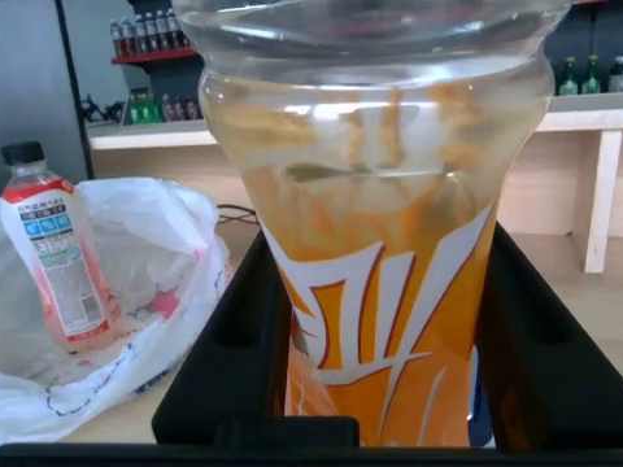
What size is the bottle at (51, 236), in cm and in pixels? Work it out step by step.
Real size ≈ 20.2 cm
Edges: (19, 143), (90, 349)
Size in pixels = √((90 - 19)² + (349 - 143)²) = 218 px
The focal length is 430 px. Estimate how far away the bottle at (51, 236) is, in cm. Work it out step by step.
Distance = focal length · real size / size in pixels = 430 · 20.2 / 218 = 39.8 cm
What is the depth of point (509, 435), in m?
0.080
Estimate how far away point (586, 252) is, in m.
0.465
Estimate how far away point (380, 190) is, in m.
0.073
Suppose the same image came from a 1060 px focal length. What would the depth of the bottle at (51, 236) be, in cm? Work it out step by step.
Distance = focal length · real size / size in pixels = 1060 · 20.2 / 218 = 98.2 cm
